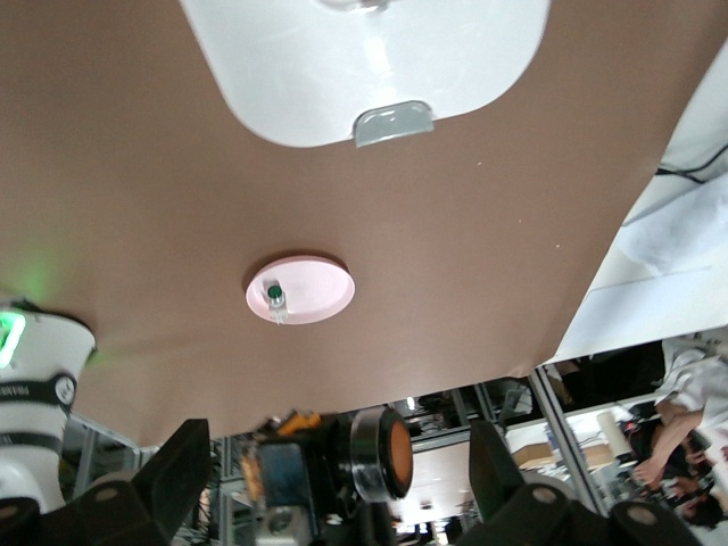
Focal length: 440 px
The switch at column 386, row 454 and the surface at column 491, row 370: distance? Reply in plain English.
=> The distance of the switch at column 386, row 454 from the surface at column 491, row 370 is about 101 cm.
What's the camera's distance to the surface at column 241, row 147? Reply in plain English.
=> The camera's distance to the surface at column 241, row 147 comes out to 52 cm.
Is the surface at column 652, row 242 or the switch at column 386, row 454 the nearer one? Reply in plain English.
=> Looking at the surface at column 652, row 242 and the switch at column 386, row 454, the camera sits closer to the switch at column 386, row 454.
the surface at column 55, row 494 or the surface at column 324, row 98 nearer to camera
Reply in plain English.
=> Of the surface at column 55, row 494 and the surface at column 324, row 98, the shallower in depth is the surface at column 324, row 98.
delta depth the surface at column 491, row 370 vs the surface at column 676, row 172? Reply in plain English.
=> From the viewpoint, the surface at column 491, row 370 is farther than the surface at column 676, row 172 by approximately 53 cm.
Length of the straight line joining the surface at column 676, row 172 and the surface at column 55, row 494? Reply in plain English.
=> The 3D distance between the surface at column 676, row 172 and the surface at column 55, row 494 comes to 104 cm.
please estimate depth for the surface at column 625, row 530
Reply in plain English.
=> The surface at column 625, row 530 has a depth from the camera of 9 cm.
